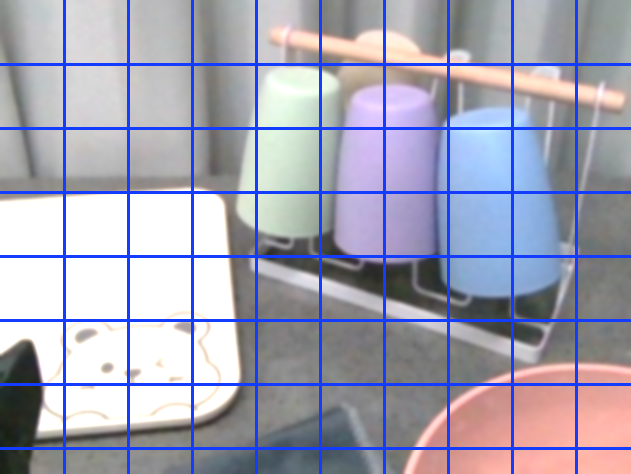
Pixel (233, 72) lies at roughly 71.0 cm from the camera.
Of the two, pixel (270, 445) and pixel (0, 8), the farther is pixel (0, 8).
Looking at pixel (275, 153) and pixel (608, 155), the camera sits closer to pixel (275, 153).
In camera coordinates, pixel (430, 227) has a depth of 52.3 cm.
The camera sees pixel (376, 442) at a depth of 47.9 cm.
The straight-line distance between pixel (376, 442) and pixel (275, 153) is 20.1 cm.
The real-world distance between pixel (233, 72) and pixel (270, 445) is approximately 37.5 cm.
